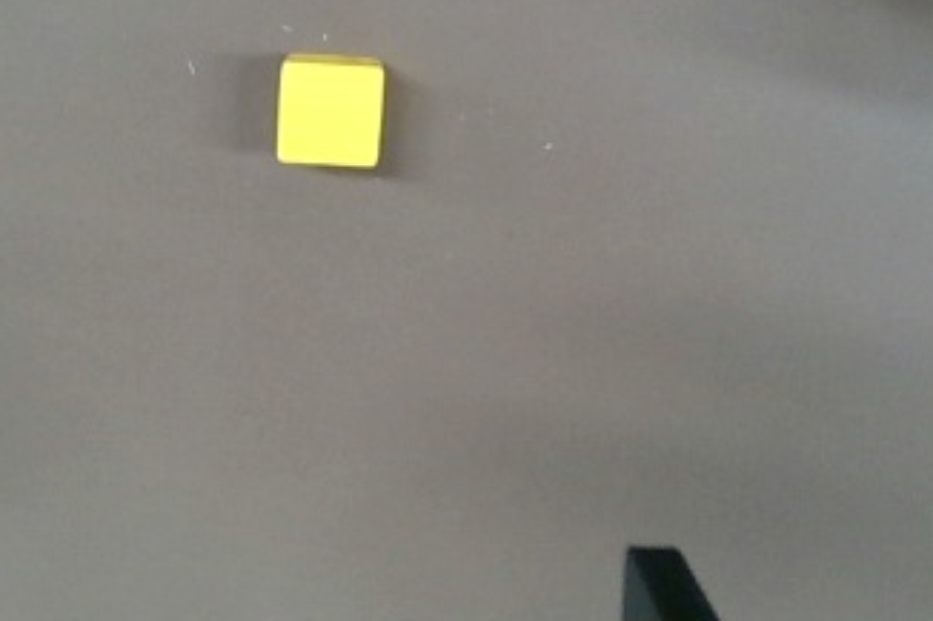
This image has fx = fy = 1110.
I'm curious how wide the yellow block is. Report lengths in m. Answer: Best guess: 0.051 m.
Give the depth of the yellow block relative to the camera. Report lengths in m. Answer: Depth: 0.536 m.
